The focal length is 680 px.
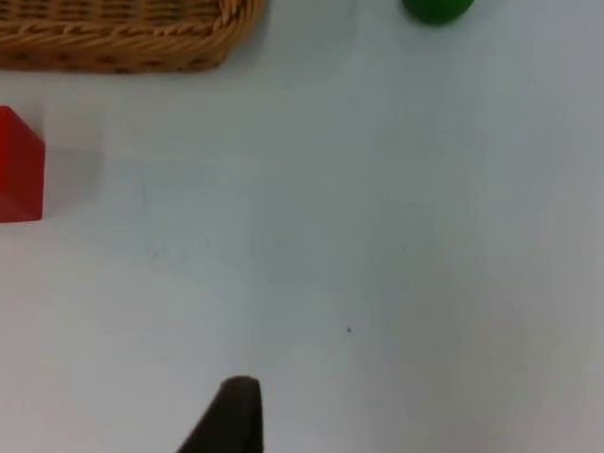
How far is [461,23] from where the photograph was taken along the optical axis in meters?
0.414

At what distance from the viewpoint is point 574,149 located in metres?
0.386

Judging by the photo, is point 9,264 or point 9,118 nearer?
point 9,118

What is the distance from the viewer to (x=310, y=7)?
0.421 m

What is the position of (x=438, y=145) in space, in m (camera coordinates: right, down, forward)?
(0.077, -0.045, 0.390)

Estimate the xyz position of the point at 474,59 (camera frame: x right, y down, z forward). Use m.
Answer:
(0.101, -0.097, 0.406)

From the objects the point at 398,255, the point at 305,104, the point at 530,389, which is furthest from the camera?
the point at 305,104

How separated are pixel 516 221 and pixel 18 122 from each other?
10.60 inches

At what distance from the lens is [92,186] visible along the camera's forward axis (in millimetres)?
389

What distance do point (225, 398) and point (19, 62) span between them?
34.7cm

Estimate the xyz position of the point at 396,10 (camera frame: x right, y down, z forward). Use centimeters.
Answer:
(5.6, -13.0, 41.8)

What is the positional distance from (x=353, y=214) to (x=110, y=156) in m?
0.143

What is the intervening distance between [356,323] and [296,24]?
0.186 metres

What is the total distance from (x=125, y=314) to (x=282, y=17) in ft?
0.656

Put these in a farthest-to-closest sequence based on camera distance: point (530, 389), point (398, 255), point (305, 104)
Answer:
point (305, 104), point (398, 255), point (530, 389)

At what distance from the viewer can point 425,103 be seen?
0.398m

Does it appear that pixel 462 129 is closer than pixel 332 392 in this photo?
No

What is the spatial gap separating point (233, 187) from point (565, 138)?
0.187 metres

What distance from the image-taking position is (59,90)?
0.409 m

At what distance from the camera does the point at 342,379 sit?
35.1cm

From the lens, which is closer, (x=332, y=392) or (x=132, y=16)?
(x=332, y=392)

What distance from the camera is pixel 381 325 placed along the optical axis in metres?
0.359

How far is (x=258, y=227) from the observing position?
378mm
